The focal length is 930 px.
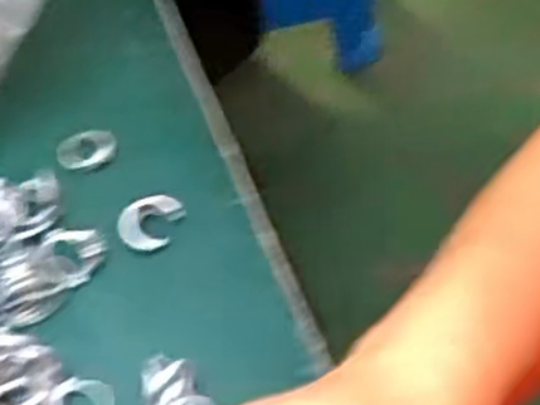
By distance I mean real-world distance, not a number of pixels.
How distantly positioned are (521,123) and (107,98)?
3.394 feet

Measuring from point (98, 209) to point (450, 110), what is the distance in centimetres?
102.6

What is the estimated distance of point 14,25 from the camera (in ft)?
1.464

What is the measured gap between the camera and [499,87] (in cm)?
138.5

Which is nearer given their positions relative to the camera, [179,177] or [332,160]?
[179,177]

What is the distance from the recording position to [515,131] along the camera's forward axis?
140.2cm

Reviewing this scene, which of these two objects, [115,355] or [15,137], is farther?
[15,137]

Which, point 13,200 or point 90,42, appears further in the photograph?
point 90,42

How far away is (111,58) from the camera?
1.605 ft

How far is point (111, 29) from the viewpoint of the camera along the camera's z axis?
497mm

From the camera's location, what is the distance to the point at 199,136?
0.455 metres

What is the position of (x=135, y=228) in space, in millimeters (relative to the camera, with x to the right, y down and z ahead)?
(-59, 12, 414)

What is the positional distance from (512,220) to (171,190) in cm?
17.7

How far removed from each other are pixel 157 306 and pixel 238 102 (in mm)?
946

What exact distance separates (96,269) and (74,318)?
0.024 m

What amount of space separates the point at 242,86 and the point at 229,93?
2.1 centimetres

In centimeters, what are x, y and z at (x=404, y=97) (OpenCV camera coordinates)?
(20.3, -15.7, 138.9)

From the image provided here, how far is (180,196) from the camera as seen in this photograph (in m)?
0.429

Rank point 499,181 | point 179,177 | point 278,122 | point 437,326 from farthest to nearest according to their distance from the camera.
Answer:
1. point 278,122
2. point 179,177
3. point 499,181
4. point 437,326

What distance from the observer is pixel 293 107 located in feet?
4.437

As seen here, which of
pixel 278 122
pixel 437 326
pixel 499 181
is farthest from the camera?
pixel 278 122

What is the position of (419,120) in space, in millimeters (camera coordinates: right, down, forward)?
(226, -124, 1388)

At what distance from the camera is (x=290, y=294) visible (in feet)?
1.294
